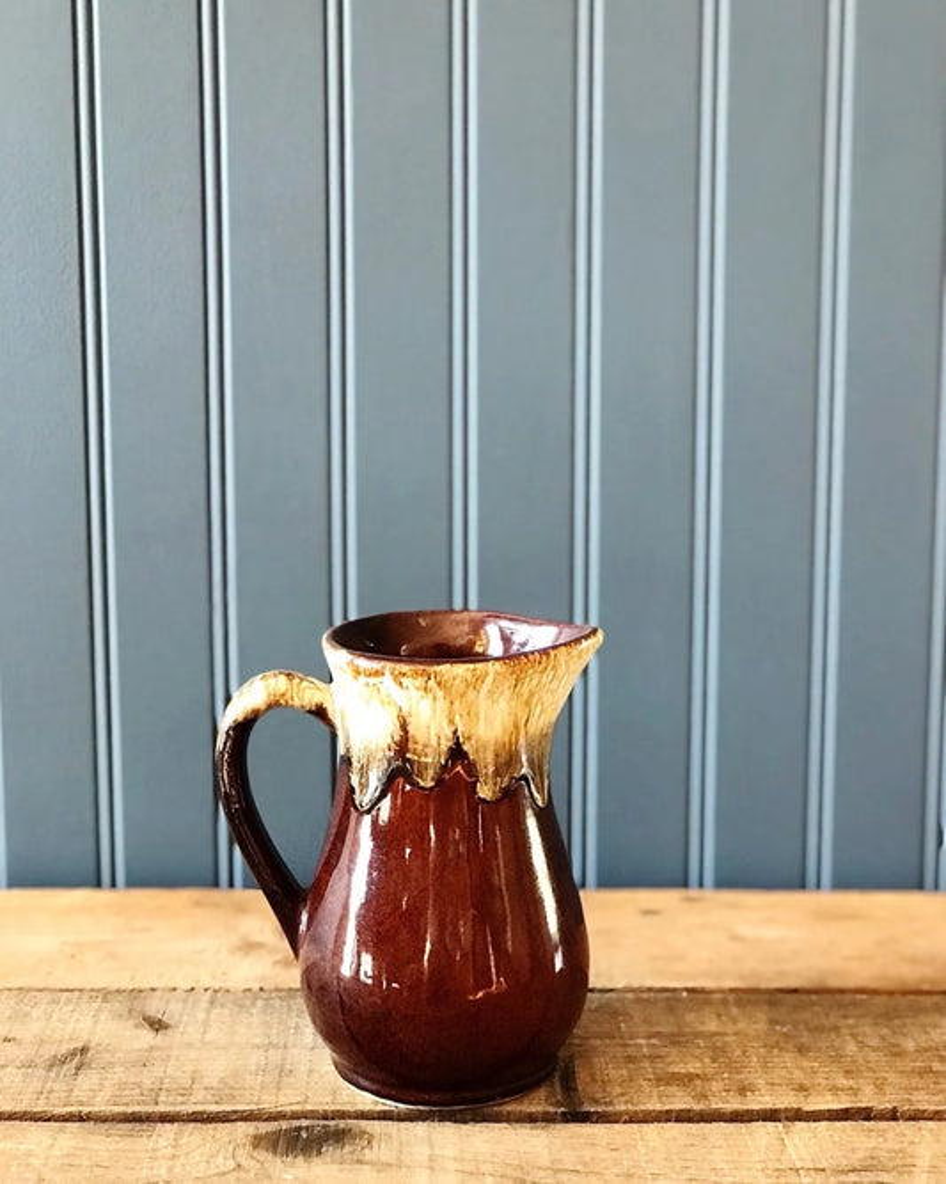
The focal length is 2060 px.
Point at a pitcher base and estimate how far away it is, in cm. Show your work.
Position in the image: (442, 1094)
Endpoints: (346, 1083), (554, 1071)
Span in pixels = sqrt((554 - 346)**2 + (1083 - 1071)**2) = 208 px
Actual span ~ 6.8 cm
Depth = focal length * actual span / span in pixels = 2060 * 6.8 / 208 = 67.3 cm
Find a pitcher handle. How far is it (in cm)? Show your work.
Position in the image: (240, 785)
Endpoints: (261, 675), (293, 952)
Span in pixels = sqrt((293 - 261)**2 + (952 - 675)**2) = 279 px
Actual span ~ 9.5 cm
Depth = focal length * actual span / span in pixels = 2060 * 9.5 / 279 = 70.1 cm
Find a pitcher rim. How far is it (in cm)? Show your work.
Position in the image: (464, 659)
Endpoints: (322, 638), (602, 634)
Span in pixels = sqrt((602 - 322)**2 + (638 - 634)**2) = 280 px
Actual span ~ 9.3 cm
Depth = focal length * actual span / span in pixels = 2060 * 9.3 / 280 = 68.4 cm
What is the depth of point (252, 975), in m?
0.77
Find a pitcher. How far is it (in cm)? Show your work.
Position in the image: (430, 852)
Endpoints: (416, 615), (444, 1105)
Span in pixels = sqrt((444 - 416)**2 + (1105 - 615)**2) = 491 px
Actual span ~ 15.9 cm
Depth = focal length * actual span / span in pixels = 2060 * 15.9 / 491 = 66.7 cm
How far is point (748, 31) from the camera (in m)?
0.84
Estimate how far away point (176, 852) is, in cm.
89.4
